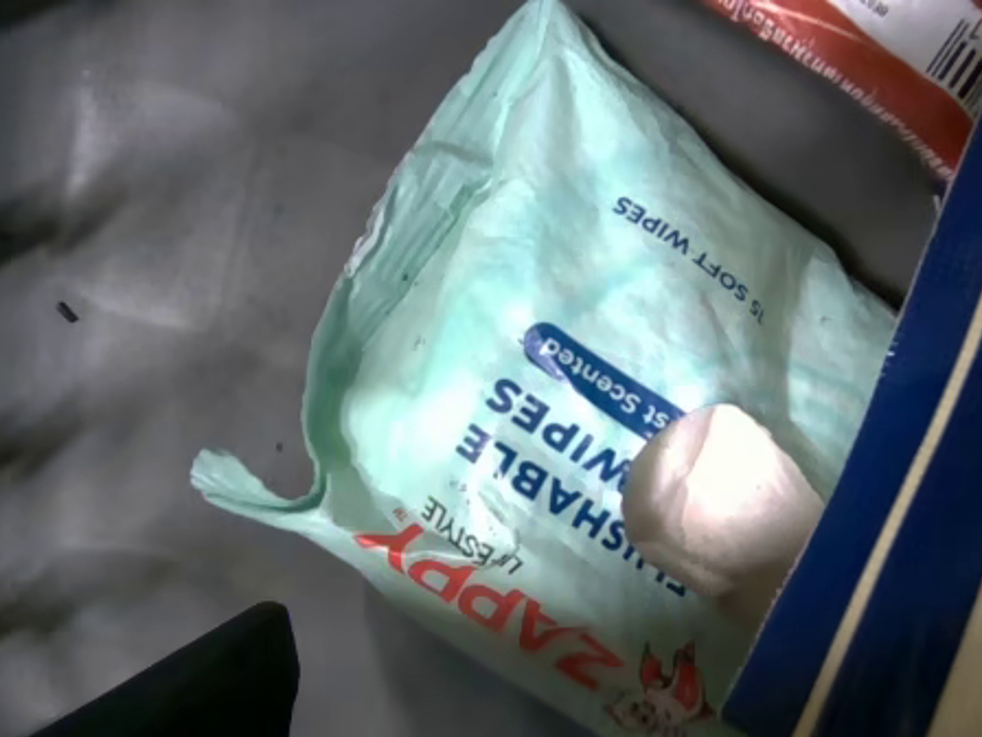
Distance between end-effector fingertips and the teal packet? -> I estimate 4.7 cm.
